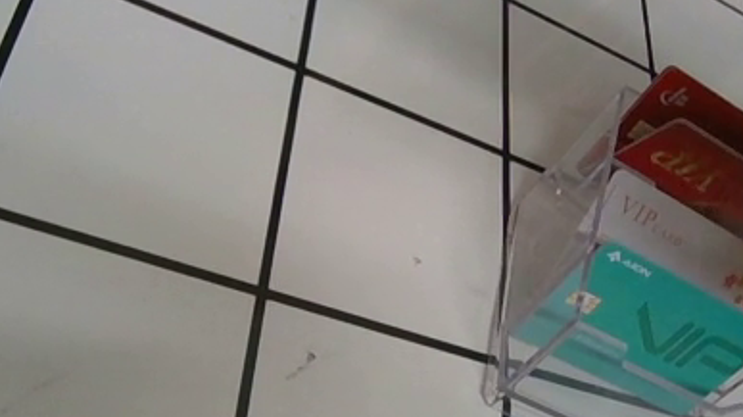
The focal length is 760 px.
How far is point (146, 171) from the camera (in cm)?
25.2
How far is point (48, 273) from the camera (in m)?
0.224
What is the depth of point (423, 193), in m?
0.305
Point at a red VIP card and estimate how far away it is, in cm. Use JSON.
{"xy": [692, 166], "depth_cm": 28.5}
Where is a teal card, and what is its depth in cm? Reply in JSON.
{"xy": [692, 339], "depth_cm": 28.6}
